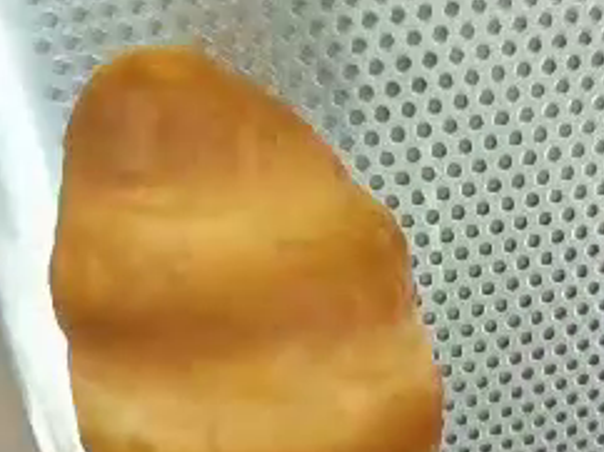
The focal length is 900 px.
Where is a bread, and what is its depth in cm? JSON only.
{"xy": [258, 400], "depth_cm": 9.7}
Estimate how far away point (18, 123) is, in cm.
25.9
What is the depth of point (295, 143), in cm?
10.3
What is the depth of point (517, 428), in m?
0.303
